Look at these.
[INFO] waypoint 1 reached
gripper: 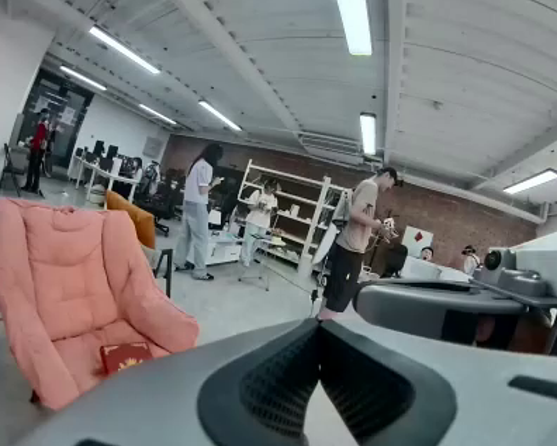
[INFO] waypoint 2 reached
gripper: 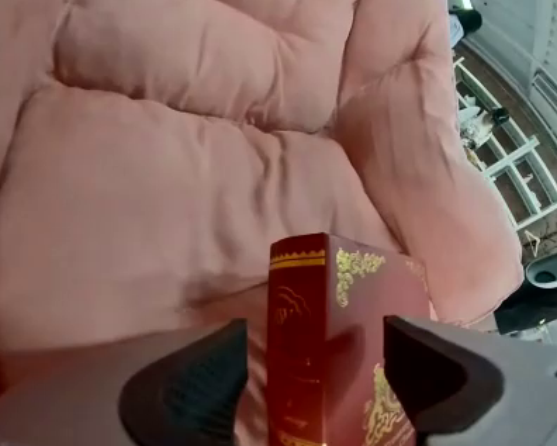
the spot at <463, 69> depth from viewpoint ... 2.40m
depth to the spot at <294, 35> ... 0.24m
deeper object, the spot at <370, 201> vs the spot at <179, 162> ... The spot at <370, 201>
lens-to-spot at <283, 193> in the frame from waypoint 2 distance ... 0.24m
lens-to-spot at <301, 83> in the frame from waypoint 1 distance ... 2.72m
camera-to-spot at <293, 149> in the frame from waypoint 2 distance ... 0.27m
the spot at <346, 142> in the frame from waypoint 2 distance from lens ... 0.31m
